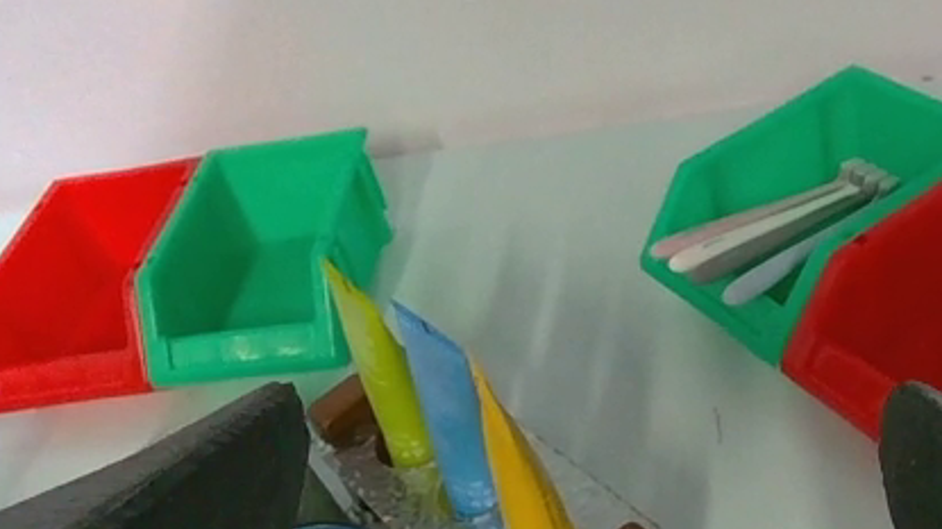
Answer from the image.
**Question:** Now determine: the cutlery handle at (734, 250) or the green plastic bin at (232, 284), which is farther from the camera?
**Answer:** green plastic bin

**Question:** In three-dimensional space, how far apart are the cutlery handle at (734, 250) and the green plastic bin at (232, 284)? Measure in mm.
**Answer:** 349

